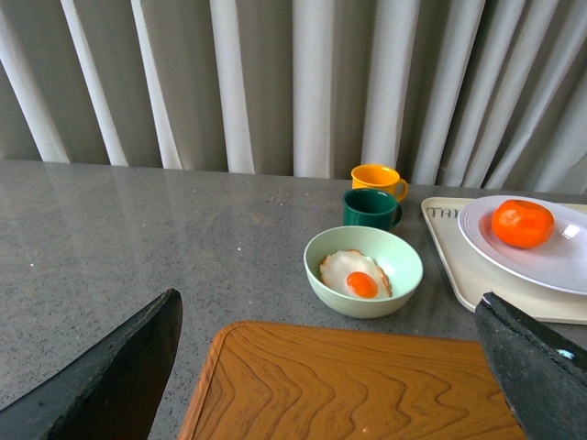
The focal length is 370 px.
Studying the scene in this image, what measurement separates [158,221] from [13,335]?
240 millimetres

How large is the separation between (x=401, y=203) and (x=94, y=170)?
0.596 meters

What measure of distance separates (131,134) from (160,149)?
6.7 centimetres

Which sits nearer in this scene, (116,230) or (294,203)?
(116,230)

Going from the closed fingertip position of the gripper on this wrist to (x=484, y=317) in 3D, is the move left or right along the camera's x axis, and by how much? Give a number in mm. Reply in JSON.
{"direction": "right", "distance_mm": 42}

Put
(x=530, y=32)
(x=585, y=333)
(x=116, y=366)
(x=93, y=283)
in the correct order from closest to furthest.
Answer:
(x=116, y=366) < (x=585, y=333) < (x=93, y=283) < (x=530, y=32)

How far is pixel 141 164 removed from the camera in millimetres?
747

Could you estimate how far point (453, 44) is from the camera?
54.5cm

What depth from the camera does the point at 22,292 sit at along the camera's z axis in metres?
0.429

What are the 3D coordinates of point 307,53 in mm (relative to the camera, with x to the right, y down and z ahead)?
(23, -267, 566)

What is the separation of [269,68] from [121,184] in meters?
0.341

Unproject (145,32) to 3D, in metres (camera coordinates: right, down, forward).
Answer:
(-0.225, -0.295, 0.554)

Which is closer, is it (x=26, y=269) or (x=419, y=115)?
(x=26, y=269)

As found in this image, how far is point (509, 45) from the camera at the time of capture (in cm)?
52.9

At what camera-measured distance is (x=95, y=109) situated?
0.657 metres

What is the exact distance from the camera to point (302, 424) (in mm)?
288

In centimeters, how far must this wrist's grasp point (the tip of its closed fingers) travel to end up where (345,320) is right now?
30.6

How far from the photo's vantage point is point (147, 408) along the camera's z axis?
0.082m

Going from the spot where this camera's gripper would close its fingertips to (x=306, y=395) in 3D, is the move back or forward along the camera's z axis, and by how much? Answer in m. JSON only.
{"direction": "forward", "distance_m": 0.208}

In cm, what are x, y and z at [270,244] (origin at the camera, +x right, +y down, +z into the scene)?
(-3.2, 2.6, 51.6)

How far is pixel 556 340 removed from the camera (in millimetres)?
77

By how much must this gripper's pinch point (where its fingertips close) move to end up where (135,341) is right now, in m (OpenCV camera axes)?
(-0.042, 0.003, -0.026)

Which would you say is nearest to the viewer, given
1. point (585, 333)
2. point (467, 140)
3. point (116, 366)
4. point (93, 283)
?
point (116, 366)

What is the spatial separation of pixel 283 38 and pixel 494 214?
0.425 metres

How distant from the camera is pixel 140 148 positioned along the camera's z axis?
28.79 inches

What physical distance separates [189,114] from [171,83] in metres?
0.063

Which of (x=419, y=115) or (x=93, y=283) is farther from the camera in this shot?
(x=419, y=115)
